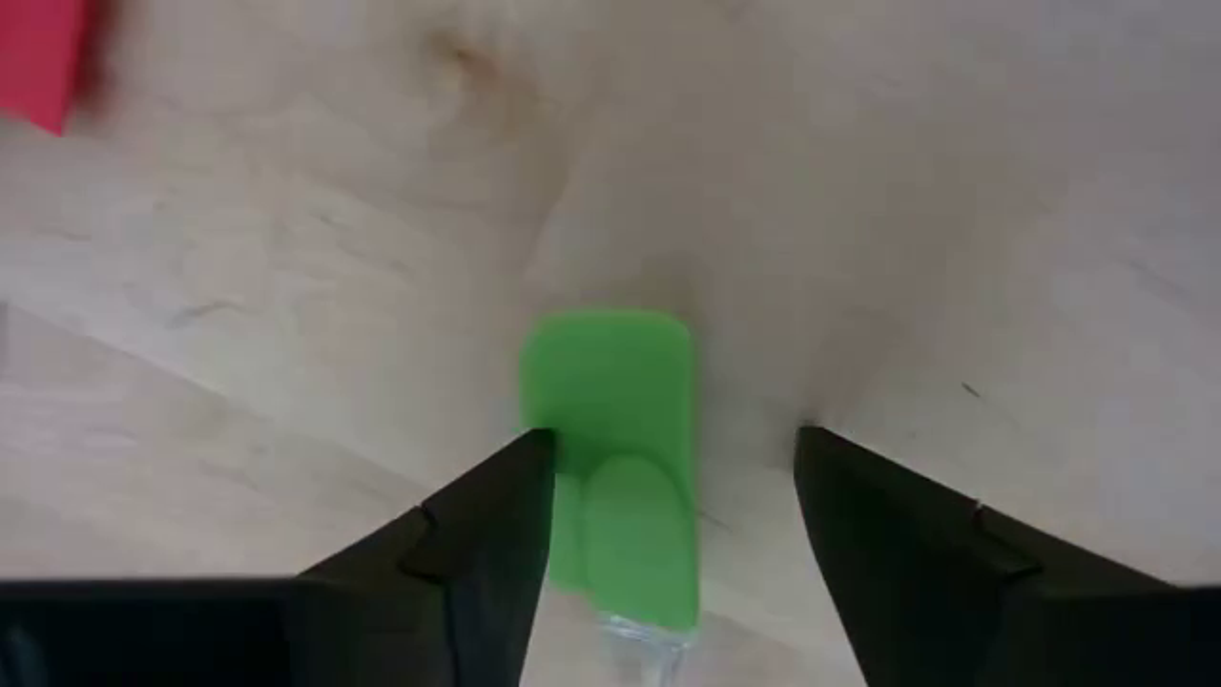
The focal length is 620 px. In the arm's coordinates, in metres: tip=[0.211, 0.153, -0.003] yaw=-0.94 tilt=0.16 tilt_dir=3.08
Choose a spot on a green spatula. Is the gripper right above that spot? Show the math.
Green spatula: pixel (615, 458)
Going straight down, the gripper lands at: (673, 450)
Offset right in the image ≈ -0.010 m
Offset up in the image ≈ 0.003 m
Image right, in the arm's axes = (cos(yaw), sin(yaw)) = (cos(-0.94), sin(-0.94)) = (0.590, -0.808)
Image up, in the arm's axes = (-sin(yaw), cos(yaw)) = (0.808, 0.590)
Move = offset right · image right + offset up · image up = -0.010 · (0.590, -0.808) + 0.003 · (0.808, 0.590) = (-0.003, 0.010) m
Goal = tip + move = (0.211, 0.153) + (-0.003, 0.010) = (0.208, 0.163) m
Length of the move = √((-0.003)² + 0.010²) = 0.010 m
Lined up (within 0.02 m)? 0.010 < 0.02, so yes
